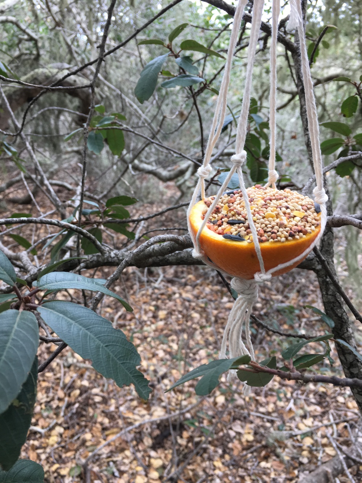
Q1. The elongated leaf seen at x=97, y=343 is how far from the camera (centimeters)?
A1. Approximately 21.4 centimeters

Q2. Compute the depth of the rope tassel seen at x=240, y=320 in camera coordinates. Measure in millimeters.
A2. Approximately 269 millimeters

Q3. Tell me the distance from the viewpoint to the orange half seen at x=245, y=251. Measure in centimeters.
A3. Approximately 23.2 centimeters

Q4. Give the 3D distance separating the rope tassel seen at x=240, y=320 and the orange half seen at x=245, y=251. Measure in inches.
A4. Approximately 2.4 inches

